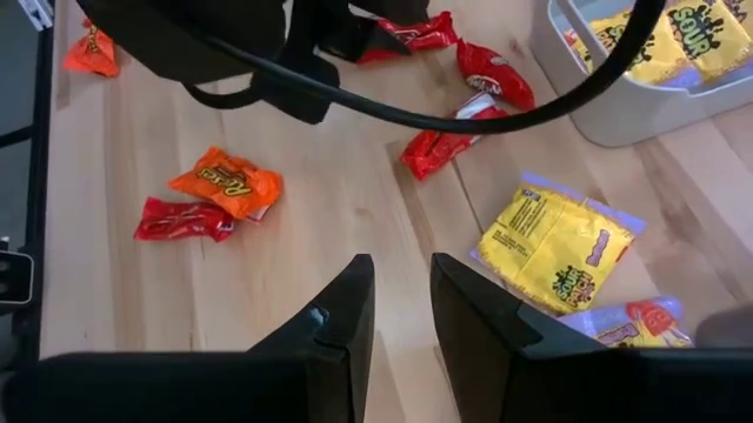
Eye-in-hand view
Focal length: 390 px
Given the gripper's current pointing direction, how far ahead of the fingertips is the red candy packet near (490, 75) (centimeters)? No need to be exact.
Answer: Around 21 centimeters forward.
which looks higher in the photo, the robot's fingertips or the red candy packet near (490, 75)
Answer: The red candy packet near (490, 75) is higher in the photo.
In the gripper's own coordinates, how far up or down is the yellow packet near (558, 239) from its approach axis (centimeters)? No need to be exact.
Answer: It's 5 centimeters down in the gripper's frame.
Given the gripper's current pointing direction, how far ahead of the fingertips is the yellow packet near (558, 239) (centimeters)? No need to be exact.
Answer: Around 12 centimeters forward.
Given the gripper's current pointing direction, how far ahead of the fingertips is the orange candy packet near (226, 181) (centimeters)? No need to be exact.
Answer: Around 19 centimeters forward.
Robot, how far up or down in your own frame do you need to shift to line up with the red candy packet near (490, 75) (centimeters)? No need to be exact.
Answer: Roughly 5 centimeters up.
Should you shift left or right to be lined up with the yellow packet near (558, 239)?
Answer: Right, as far as I can tell.
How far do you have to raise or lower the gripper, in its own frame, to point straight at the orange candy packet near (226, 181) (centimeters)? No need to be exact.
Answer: You'd move 3 centimeters down.
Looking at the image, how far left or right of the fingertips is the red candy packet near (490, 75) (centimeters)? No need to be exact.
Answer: It's 7 centimeters right.
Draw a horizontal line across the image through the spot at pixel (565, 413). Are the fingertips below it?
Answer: No.
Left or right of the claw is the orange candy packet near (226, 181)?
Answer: Left, no doubt.
